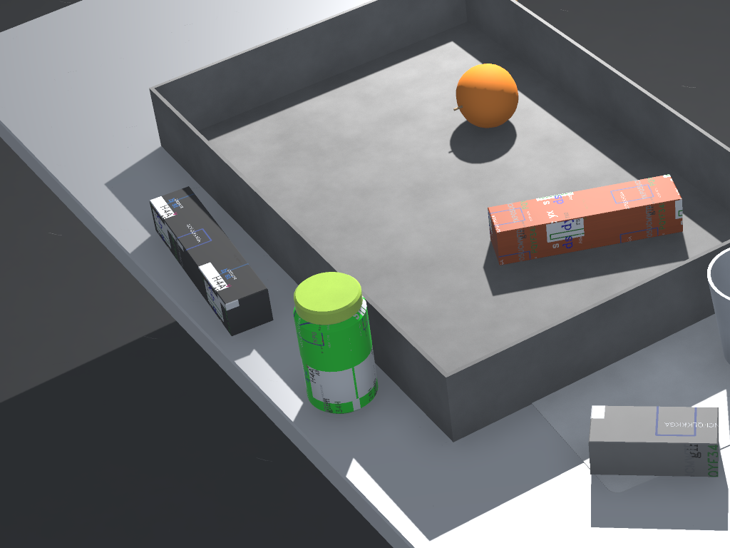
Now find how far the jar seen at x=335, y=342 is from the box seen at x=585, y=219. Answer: 0.32 m
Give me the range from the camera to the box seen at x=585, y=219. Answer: 1.95 m
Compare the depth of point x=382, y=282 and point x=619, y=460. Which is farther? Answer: point x=382, y=282
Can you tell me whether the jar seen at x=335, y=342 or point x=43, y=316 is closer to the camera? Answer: the jar seen at x=335, y=342
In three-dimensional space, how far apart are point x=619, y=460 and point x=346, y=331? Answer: 0.26 m
